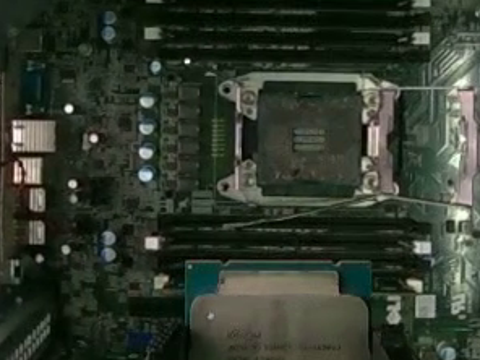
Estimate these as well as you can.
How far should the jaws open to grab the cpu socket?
about 8.5 cm
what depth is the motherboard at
about 36.7 cm
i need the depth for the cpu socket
about 36.6 cm
